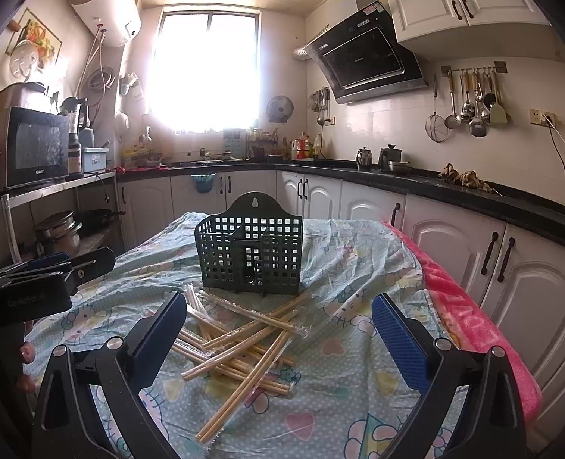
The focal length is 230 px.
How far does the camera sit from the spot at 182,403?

Close to 6.6 in.

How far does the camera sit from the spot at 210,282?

Close to 15.1 in.

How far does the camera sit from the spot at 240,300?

Close to 14.0 in.

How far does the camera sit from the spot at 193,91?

Close to 72.7 in.

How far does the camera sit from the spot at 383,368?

Close to 8.5 in.

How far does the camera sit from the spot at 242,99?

Close to 80.3 in.

